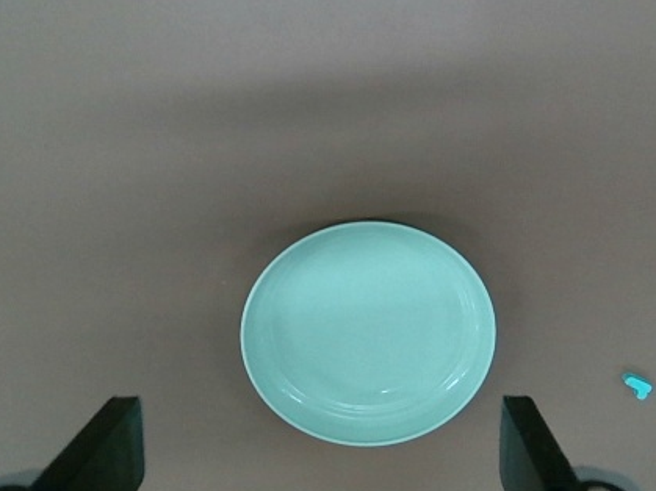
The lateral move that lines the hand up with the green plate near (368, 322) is 1.5 cm right.
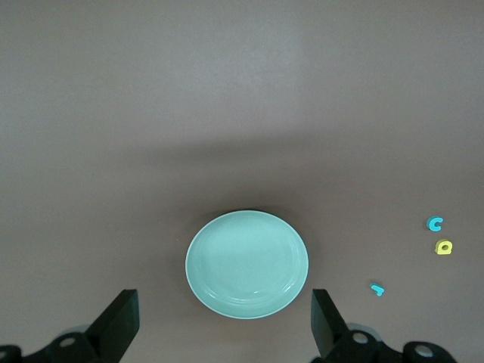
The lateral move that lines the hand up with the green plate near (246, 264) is 1.3 cm right.
